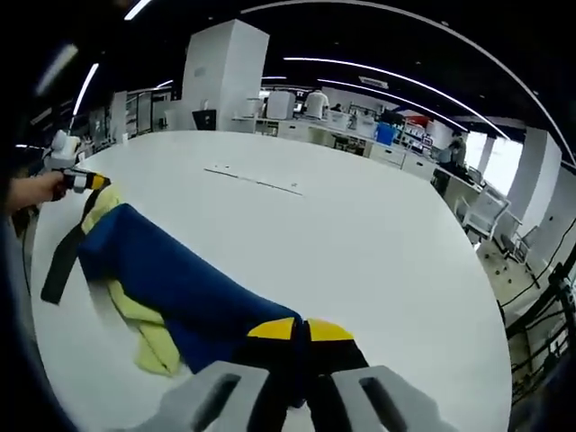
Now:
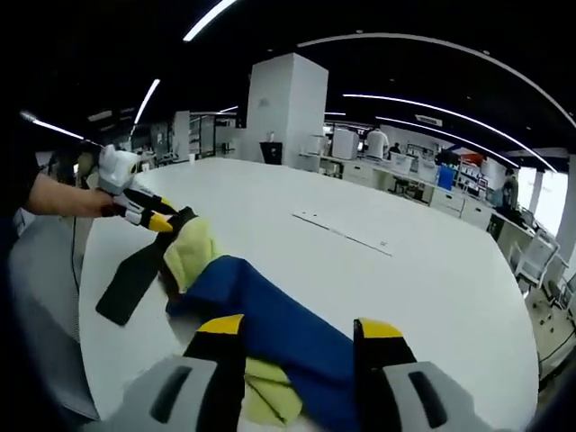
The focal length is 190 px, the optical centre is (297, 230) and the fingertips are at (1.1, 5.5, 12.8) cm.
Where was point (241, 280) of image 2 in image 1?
[119, 225]
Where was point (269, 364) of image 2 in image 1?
[149, 308]
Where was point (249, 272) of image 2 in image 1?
[130, 216]
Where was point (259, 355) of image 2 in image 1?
[140, 300]
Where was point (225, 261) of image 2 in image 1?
[113, 210]
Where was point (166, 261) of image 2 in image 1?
[84, 229]
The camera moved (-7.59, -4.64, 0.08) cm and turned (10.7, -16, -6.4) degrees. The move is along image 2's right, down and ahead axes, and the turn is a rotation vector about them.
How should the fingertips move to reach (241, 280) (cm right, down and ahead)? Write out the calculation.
In image 1: (119, 225)
Lens distortion: too large to triangulate
Depth by eye ≈ 18.7 cm
Right of the camera ≈ -5.8 cm
Down from the camera ≈ 5.2 cm
From the fingertips = (right, down, depth) − fingertips = (-5.8, 5.2, 18.7) − (1.1, 5.5, 12.8) = (-6.9, -0.3, 5.9) cm
If I closed now, would that point be between the fingertips? no
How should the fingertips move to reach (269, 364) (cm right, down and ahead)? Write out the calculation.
In image 1: (149, 308)
Lens distortion: too large to triangulate
Depth by eye ≈ 14.8 cm
Right of the camera ≈ -2.7 cm
Down from the camera ≈ 12.9 cm
From the fingertips = (right, down, depth) − fingertips = (-2.7, 12.9, 14.8) − (1.1, 5.5, 12.8) = (-3.8, 7.4, 2.0) cm
If I closed now, would that point be between the fingertips? no
